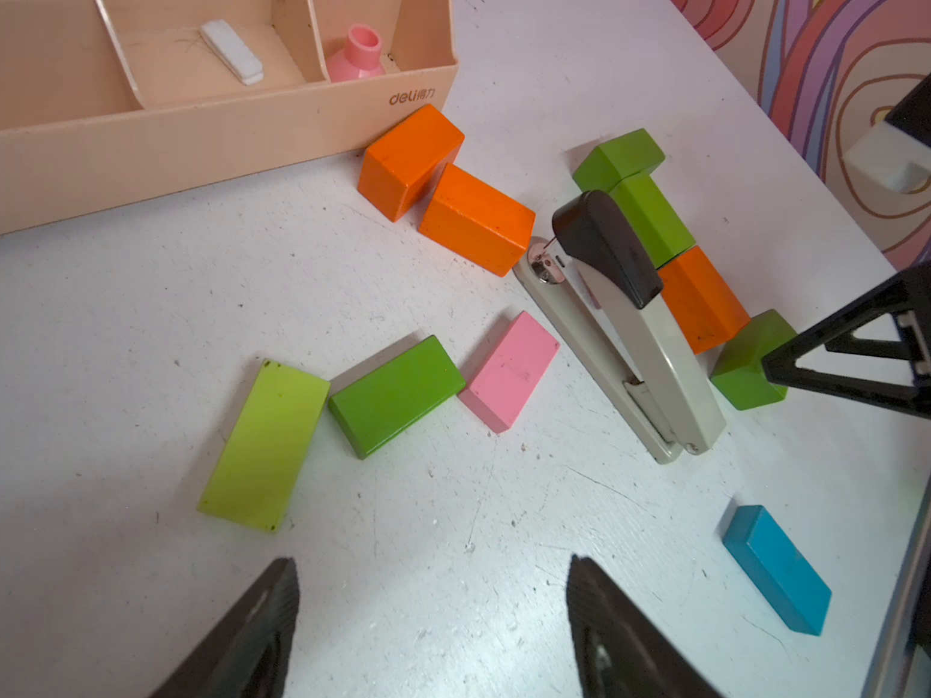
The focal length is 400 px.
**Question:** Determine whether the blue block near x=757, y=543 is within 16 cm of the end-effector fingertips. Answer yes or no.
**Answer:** no

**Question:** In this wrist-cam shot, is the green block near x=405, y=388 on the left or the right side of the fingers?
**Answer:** left

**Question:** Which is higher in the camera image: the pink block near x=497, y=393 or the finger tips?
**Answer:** the pink block near x=497, y=393

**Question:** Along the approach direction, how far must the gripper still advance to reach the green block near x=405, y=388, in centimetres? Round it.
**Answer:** 10 cm

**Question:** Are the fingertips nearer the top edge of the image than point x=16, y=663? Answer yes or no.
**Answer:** yes

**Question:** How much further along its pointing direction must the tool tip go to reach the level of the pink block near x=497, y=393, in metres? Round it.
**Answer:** 0.11 m

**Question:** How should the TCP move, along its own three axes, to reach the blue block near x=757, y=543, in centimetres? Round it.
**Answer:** right: 18 cm / down: 10 cm / forward: 9 cm

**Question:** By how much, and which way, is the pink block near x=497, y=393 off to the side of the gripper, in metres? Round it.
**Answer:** right: 0.03 m

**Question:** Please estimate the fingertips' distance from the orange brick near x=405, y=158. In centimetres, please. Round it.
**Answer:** 19 cm

